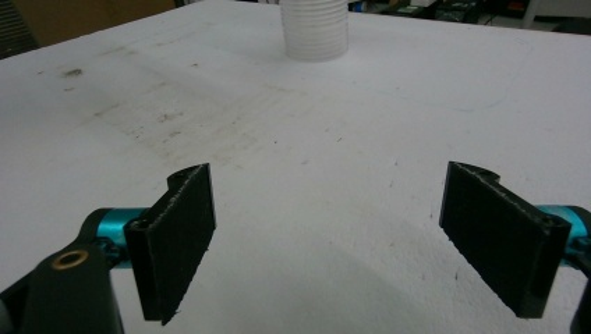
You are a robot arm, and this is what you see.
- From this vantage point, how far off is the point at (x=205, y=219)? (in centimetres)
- Approximately 9.4 cm.
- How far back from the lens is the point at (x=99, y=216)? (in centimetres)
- About 7.5 cm.
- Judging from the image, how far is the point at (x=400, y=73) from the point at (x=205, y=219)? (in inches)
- Somewhere around 9.6 in.
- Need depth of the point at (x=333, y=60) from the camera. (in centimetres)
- The camera is 31.5 cm from the point at (x=333, y=60).
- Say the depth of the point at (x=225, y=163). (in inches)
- It's 7.9 in away.
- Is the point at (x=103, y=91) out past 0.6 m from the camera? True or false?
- False
